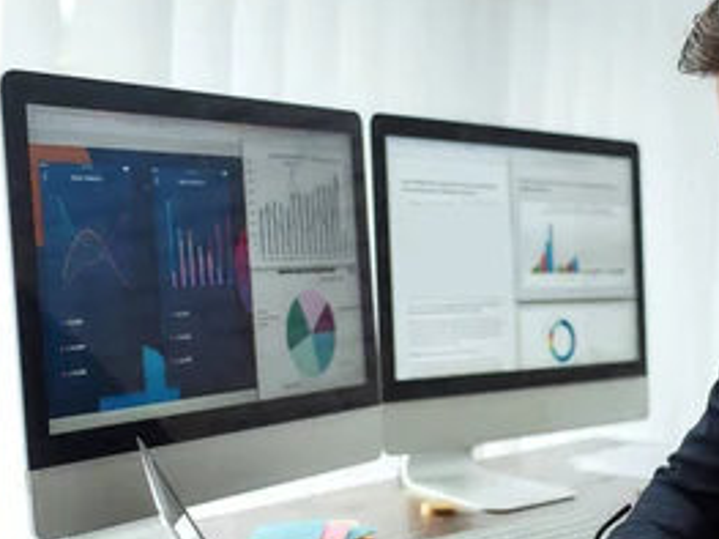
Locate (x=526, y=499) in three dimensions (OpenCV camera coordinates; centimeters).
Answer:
(22, 31, 197)

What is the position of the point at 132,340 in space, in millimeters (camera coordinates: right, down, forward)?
(-230, 74, 1550)

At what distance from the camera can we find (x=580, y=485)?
7.02 feet

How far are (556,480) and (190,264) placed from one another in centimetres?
80

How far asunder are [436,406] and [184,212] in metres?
0.51

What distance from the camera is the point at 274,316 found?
173cm

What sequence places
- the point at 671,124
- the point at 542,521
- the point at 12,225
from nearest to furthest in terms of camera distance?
the point at 12,225 → the point at 542,521 → the point at 671,124

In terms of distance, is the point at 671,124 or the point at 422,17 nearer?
the point at 422,17

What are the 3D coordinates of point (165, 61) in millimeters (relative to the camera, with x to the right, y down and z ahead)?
(-248, -267, 1979)

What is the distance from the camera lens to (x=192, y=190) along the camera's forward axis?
1.62 metres

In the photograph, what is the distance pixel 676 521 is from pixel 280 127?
641 mm

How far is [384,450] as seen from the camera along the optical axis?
1.91 metres

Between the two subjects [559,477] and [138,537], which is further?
[559,477]

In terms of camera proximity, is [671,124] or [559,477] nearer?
[559,477]

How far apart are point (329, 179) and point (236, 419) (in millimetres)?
332

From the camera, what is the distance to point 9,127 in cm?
145

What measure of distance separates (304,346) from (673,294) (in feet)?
5.08

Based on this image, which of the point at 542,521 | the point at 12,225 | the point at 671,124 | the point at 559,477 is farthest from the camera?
the point at 671,124

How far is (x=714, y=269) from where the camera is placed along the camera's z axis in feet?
10.7

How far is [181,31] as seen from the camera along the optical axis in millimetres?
2033

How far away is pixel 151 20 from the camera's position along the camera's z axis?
1.96m

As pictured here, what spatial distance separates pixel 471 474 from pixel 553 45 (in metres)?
1.01

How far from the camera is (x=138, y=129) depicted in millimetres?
1575
